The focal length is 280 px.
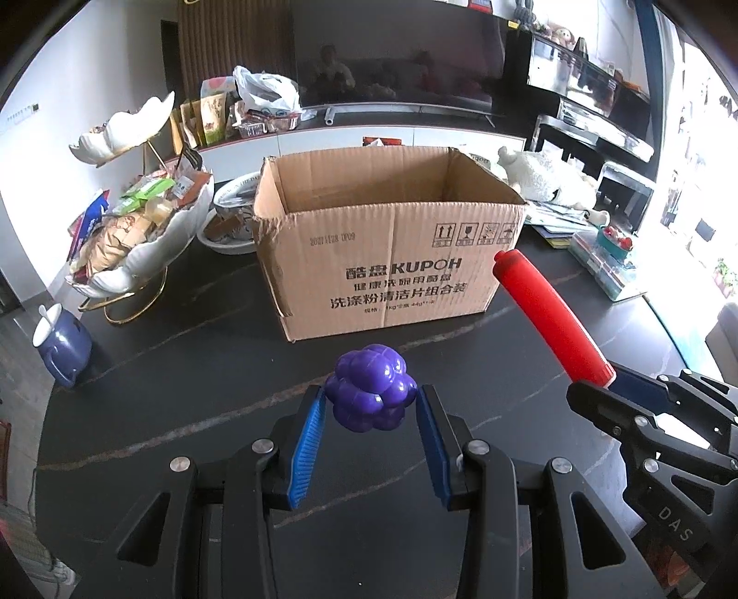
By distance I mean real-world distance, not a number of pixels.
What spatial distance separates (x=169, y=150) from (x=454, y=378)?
1748mm

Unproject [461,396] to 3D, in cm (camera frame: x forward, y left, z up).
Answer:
(25.9, -8.9, -7.4)

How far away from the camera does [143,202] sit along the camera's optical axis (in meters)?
0.267

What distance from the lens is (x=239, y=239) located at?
1.289 ft

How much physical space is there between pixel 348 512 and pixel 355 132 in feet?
4.539

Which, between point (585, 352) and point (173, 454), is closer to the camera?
point (585, 352)

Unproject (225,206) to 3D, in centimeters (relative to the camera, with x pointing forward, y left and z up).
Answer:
(36.5, 21.7, 17.2)

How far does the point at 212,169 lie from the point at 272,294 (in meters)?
1.344

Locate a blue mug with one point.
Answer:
(61,342)

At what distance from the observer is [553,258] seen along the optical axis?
1.325ft

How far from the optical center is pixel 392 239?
213 millimetres

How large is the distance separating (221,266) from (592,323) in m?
0.552

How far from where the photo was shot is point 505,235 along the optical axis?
0.228 m

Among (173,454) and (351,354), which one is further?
(173,454)

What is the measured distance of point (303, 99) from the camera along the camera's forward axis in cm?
114.3

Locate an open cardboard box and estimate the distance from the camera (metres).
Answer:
[392,249], 0.220 metres

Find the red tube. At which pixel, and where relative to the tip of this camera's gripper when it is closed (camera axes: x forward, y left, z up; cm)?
(549, 318), offset (0.3, -9.8, 3.6)

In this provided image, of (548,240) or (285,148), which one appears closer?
(548,240)

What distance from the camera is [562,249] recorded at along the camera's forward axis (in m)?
0.424

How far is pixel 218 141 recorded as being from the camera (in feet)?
3.490
